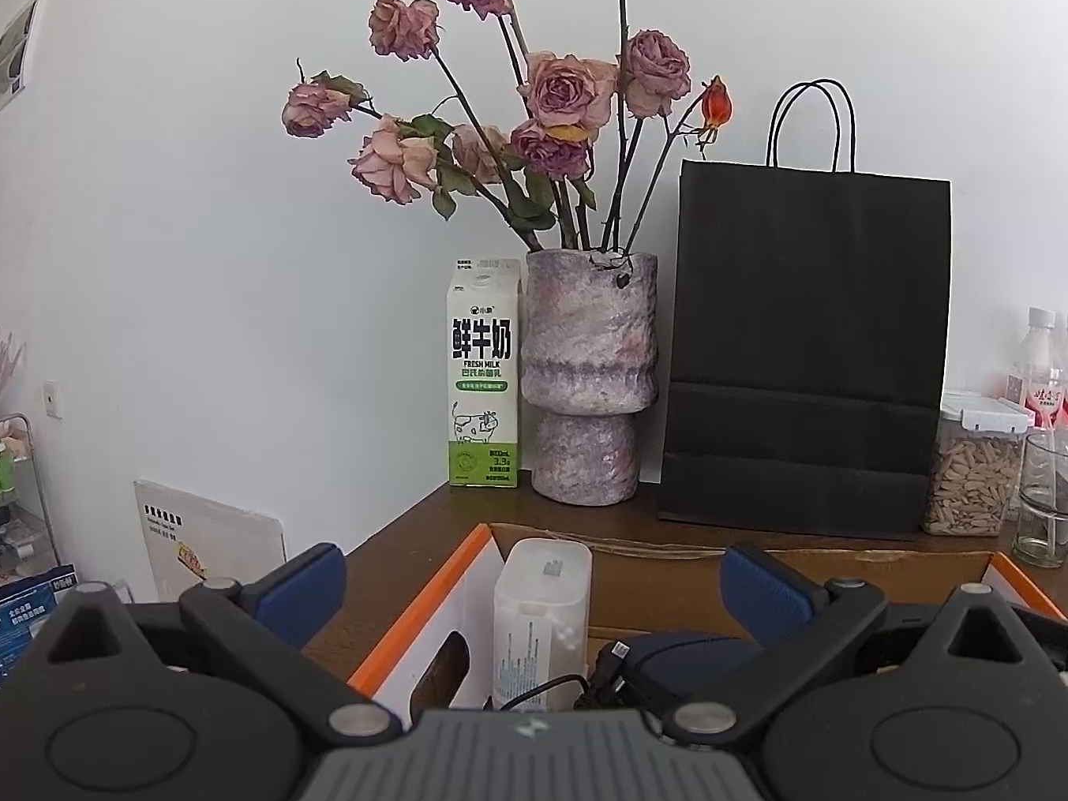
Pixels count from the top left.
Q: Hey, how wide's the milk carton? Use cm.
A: roughly 7.1 cm
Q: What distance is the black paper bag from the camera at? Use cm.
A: roughly 46.9 cm
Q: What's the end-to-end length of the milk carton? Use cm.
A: roughly 23.4 cm
